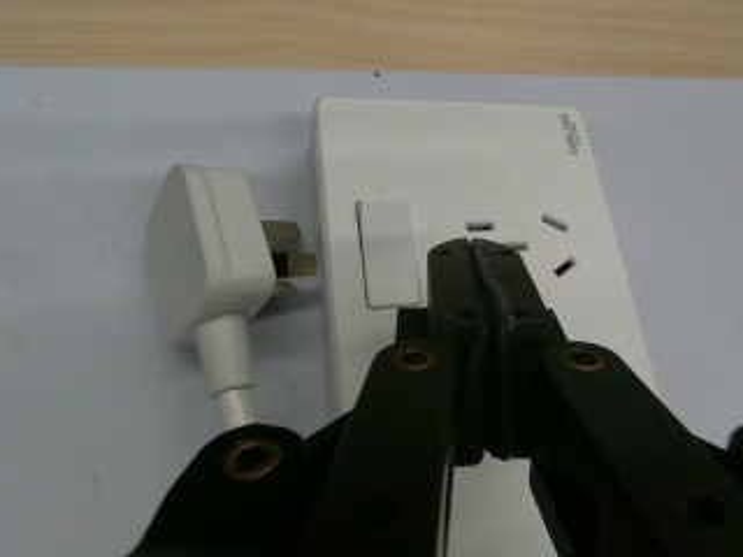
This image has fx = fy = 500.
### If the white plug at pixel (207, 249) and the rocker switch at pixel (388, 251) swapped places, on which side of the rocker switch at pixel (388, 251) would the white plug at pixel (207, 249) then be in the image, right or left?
right

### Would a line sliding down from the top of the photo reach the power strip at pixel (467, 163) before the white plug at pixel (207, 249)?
yes

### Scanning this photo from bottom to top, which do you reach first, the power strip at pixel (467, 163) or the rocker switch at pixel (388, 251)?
the rocker switch

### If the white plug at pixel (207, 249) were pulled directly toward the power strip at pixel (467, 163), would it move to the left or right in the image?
right

